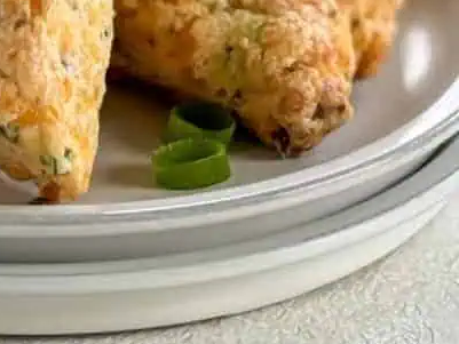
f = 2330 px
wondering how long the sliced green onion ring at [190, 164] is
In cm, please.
1.3 cm
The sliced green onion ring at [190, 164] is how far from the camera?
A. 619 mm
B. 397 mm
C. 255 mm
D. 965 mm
B
